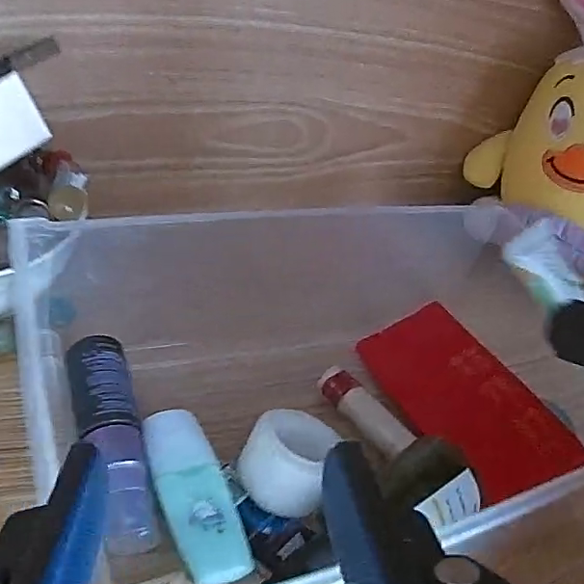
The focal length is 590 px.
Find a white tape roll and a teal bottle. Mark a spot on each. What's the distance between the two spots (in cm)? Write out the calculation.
White tape roll: at (288, 459), depth ≈ 20.5 cm
Teal bottle: at (199, 502), depth ≈ 19.9 cm
Difference in the image plane ≈ 3.4 cm
Depth difference = 20.5 - 19.9 = 0.6 cm
Total distance = √(difference in the image plane² + depth difference²) = √(3.4² + 0.6²) = 3.5 cm
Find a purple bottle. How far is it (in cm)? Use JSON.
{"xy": [108, 430], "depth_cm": 21.5}
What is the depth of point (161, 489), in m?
0.204
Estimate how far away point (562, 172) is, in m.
0.313
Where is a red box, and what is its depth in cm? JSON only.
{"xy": [474, 401], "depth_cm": 25.2}
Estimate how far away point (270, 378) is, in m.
0.281
